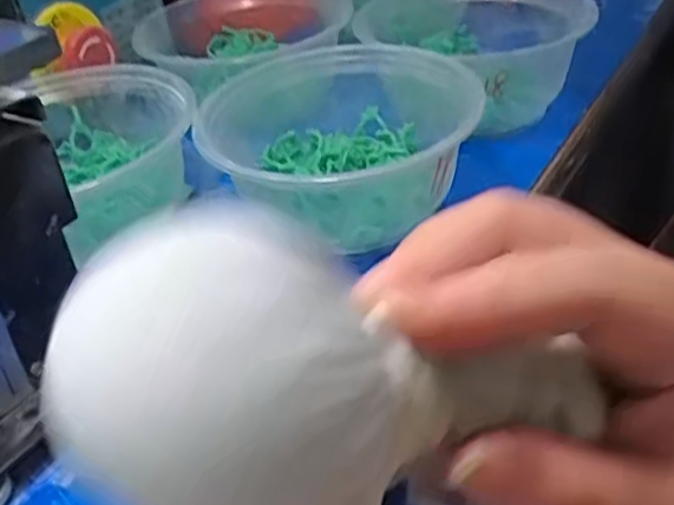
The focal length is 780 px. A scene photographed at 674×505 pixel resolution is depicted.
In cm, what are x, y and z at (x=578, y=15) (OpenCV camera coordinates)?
(14.8, -14.5, 47.8)

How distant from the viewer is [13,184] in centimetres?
26.4

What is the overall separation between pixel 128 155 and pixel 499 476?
12.41 inches

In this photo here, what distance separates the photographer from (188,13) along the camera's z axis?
1.823 feet

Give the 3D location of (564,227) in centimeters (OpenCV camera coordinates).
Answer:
(5.1, -0.6, 17.6)

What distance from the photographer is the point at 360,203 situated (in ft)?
1.169

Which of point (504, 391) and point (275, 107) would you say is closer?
point (504, 391)

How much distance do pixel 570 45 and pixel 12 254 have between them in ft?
0.985

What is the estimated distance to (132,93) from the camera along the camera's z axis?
430 millimetres

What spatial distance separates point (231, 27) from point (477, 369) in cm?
44.4

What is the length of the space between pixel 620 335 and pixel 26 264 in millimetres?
209

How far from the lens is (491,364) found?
5.74 inches

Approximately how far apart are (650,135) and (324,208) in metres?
0.353

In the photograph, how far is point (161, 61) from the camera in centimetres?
46.6

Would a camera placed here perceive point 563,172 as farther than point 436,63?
Yes

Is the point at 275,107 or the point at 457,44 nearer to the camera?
the point at 275,107

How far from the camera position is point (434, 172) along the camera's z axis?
0.348m

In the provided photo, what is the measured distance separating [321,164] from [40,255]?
0.148 metres

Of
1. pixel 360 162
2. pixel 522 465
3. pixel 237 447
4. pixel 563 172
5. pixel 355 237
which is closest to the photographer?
pixel 237 447

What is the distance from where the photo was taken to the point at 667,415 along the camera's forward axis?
163 mm

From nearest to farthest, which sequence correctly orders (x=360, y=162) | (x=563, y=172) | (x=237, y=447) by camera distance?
1. (x=237, y=447)
2. (x=360, y=162)
3. (x=563, y=172)

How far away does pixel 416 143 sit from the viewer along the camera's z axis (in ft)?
1.348

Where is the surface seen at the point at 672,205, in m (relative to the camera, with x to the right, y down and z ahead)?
(0.300, -0.042, 0.698)
